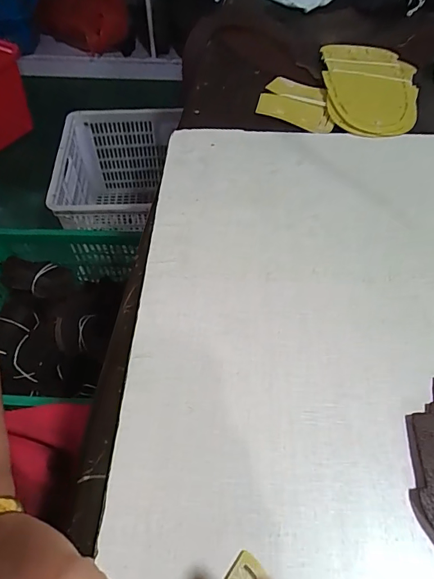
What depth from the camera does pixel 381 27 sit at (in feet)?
2.076

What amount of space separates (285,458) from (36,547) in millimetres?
131

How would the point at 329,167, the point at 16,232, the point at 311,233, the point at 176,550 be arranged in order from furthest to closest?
the point at 16,232 → the point at 329,167 → the point at 311,233 → the point at 176,550

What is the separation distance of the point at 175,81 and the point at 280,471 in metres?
2.114

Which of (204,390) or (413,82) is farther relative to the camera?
(413,82)

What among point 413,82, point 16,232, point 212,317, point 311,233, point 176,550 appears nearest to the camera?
point 176,550

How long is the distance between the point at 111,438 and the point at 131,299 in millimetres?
101

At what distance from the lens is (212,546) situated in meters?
0.207

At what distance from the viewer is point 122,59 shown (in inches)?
77.29

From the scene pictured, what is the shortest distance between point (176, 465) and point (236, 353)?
0.261 feet

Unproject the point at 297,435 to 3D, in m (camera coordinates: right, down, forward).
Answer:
(0.047, 0.086, 0.239)

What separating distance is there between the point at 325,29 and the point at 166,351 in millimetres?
508

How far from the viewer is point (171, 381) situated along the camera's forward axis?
0.258 meters

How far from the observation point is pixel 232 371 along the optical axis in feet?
0.866

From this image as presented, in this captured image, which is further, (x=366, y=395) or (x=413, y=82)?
(x=413, y=82)

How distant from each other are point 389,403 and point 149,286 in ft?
0.587

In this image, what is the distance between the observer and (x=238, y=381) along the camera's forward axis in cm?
26.0

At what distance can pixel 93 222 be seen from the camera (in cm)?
105.3

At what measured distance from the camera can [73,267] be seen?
1059mm

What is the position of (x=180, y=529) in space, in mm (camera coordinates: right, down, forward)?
(-19, 124, 211)

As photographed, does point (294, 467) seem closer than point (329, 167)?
Yes

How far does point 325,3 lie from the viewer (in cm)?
64.6

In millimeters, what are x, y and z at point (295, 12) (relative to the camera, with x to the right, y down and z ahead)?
(121, -426, 627)
